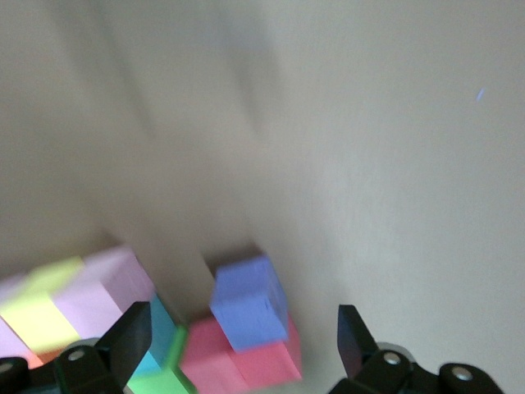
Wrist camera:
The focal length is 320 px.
### how much distance between gripper fingers and the pink block at 207,364
Answer in mm.
211 mm

### would 60 mm of forward travel leave the gripper short of the purple block at 113,281
(Y/N)
Y

### Need to know: does aligning with the purple block at 113,281 require a leftward move of the jaws? (Y/N)
Y

